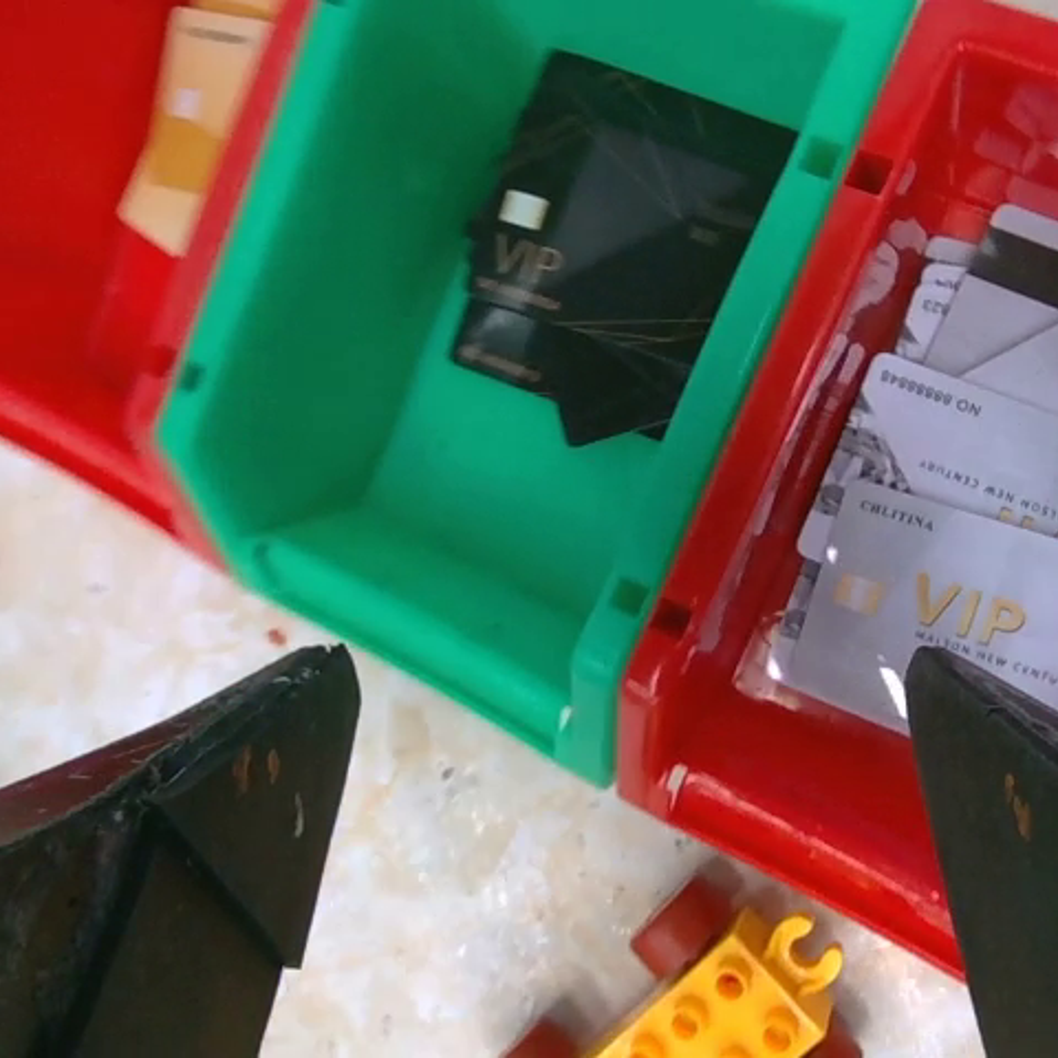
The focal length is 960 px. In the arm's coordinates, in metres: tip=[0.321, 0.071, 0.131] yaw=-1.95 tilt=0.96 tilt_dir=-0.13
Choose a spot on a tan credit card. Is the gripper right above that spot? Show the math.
Tan credit card: pixel (217, 65)
Going straight down, the gripper lands at: (693, 650)
Error right in the image ≈ -0.163 m
Error up in the image ≈ 0.170 m
Image right, in the arm's axes = (cos(yaw), sin(yaw)) = (cos(-1.95), sin(-1.95)) = (-0.370, -0.929)
Image up, in the arm's axes = (-sin(yaw), cos(yaw)) = (0.929, -0.370)
Move = error right * image right + error up * image up = -0.163 * (-0.370, -0.929) + 0.170 * (0.929, -0.370) = (0.218, 0.089) m
New position = tip + move = (0.321, 0.071) + (0.218, 0.089) = (0.539, 0.160) m
Length of the move = sqrt(0.218^2 + 0.089^2) = 0.235 m
Lined up (within 0.02 m)? 0.235 >= 0.02, so no
